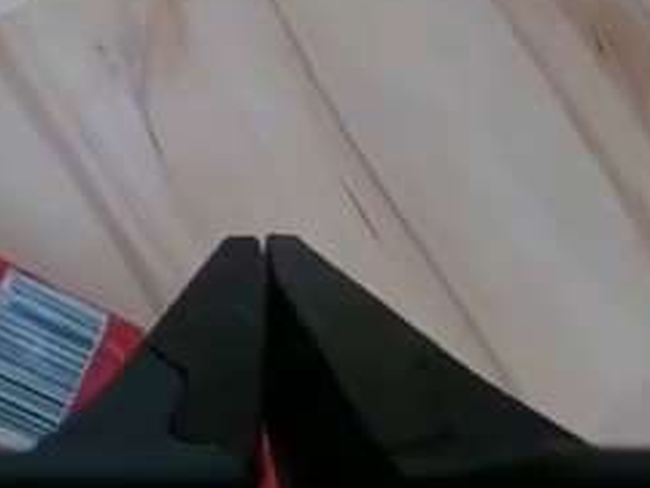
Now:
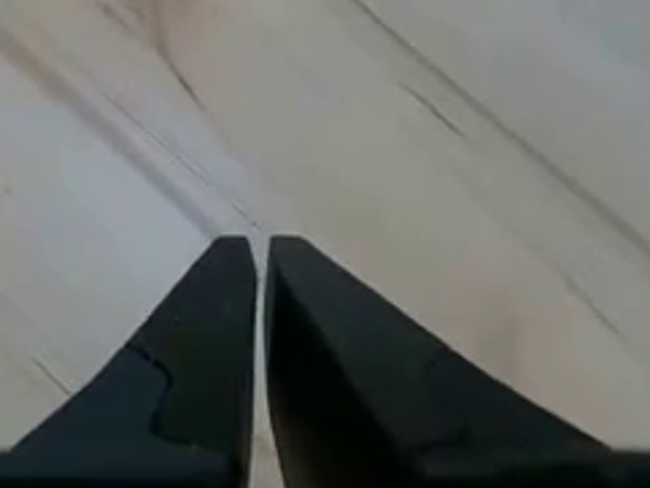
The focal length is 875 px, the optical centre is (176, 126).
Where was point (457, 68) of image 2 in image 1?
[395, 182]
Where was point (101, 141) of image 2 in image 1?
[65, 172]
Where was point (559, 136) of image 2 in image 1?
[465, 265]
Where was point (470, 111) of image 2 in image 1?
[395, 224]
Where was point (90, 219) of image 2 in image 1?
[38, 241]
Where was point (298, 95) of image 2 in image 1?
[250, 173]
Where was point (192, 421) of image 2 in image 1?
on the gripper
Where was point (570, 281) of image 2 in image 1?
hidden
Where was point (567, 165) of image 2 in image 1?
[463, 293]
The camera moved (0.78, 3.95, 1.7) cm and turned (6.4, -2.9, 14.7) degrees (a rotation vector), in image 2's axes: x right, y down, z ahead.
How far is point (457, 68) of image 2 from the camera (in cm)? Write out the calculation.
Same point in image 1: (395, 182)
Lens distortion: small
With the camera's turn undone = (395, 182) rotated by (-6.4, 2.9, -14.7) degrees = (465, 217)
Disparity in y = 217 - 68 = 149 px
Pixels from centre = 217 - 126 = 91 px
Depth = (focal length * move down - pixels from centre * move ahead) / disparity = (875 * 3.95 - 91 * 1.7) / 149 = (3456.25 - 154.7) / 149 = 3301.55 / 149 = 22.2 cm
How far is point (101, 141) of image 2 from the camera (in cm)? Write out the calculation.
Same point in image 1: (65, 172)
Lens distortion: small
With the camera's turn undone = (65, 172) rotated by (-6.4, 2.9, -14.7) degrees = (136, 291)
Disparity in y = 291 - 141 = 150 px
Pixels from centre = 291 - 126 = 165 px
Depth = (focal length * move down - pixels from centre * move ahead) / disparity = (875 * 3.95 - 165 * 1.7) / 150 = (3456.25 - 280.5) / 150 = 3175.75 / 150 = 21.2 cm
